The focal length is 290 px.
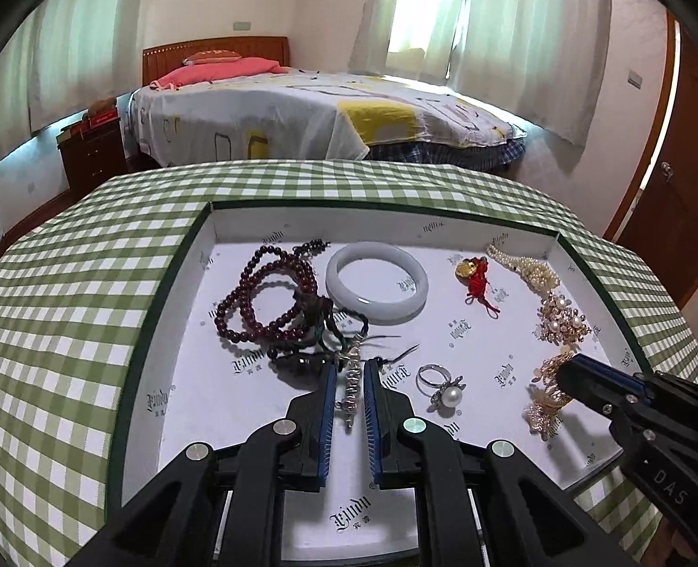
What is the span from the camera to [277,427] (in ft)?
0.247

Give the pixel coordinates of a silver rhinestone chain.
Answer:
(352,389)

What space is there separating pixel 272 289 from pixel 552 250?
0.908ft

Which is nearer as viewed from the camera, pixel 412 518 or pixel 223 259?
pixel 412 518

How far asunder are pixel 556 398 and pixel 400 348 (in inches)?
3.98

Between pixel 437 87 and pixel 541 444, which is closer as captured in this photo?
pixel 541 444

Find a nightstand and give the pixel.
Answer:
(94, 146)

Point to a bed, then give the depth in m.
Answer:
[309,109], 0.441 m

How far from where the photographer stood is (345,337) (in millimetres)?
152

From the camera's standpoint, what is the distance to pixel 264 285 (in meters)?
0.182

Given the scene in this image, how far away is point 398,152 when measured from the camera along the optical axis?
558 mm

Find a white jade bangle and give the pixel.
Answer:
[377,289]

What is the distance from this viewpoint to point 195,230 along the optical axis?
17.0 cm

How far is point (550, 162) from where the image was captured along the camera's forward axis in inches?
49.19

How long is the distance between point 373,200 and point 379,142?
0.283 metres

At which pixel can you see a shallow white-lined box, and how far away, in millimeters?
(188, 324), 151 millimeters

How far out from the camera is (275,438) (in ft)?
0.232

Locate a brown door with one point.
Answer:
(673, 174)

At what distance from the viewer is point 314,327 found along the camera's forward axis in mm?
148

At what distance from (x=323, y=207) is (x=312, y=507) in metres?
0.188

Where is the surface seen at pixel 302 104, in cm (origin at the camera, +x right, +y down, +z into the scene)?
(-8.5, -32.9, 44.8)

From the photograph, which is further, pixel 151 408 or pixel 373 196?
pixel 373 196

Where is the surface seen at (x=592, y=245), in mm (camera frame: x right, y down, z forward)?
(387, -68, 331)
